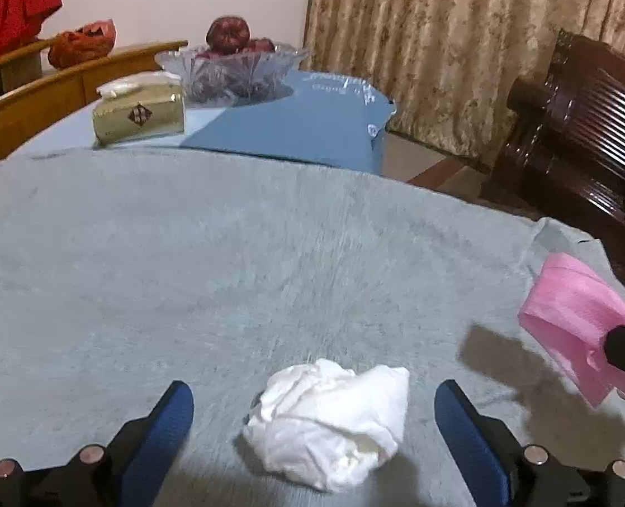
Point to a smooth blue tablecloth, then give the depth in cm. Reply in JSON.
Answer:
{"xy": [301, 126], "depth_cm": 43.6}

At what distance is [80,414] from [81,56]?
1207mm

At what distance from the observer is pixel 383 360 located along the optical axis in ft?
0.533

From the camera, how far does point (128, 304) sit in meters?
0.177

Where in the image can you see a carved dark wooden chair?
(597, 137)

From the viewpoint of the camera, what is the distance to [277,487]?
0.111 metres

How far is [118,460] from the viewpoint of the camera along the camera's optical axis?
2.44 inches

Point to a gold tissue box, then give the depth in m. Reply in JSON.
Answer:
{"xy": [139, 118], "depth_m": 0.354}

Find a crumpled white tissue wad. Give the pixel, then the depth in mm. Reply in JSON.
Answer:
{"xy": [332, 425], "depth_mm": 96}

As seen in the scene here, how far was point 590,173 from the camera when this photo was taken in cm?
115.6

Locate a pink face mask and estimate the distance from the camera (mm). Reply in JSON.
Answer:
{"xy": [572, 316], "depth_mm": 118}

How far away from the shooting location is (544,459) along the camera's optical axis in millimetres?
59

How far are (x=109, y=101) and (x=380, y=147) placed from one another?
73.3 centimetres

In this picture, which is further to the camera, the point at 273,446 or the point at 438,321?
the point at 438,321

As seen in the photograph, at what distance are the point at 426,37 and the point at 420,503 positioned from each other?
6.983 feet

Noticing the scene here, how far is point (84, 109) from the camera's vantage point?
1.739 feet

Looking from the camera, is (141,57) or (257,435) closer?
(257,435)

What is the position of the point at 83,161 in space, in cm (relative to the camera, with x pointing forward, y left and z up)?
(31.6, 25.6, 11.3)

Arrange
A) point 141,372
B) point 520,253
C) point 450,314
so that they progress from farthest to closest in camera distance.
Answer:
point 520,253 > point 450,314 > point 141,372

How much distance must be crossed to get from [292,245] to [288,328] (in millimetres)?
69

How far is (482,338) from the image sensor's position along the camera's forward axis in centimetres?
17.7

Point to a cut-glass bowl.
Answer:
(231, 67)

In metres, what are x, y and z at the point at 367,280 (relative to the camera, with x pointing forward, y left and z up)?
(0.207, -0.033, -0.016)
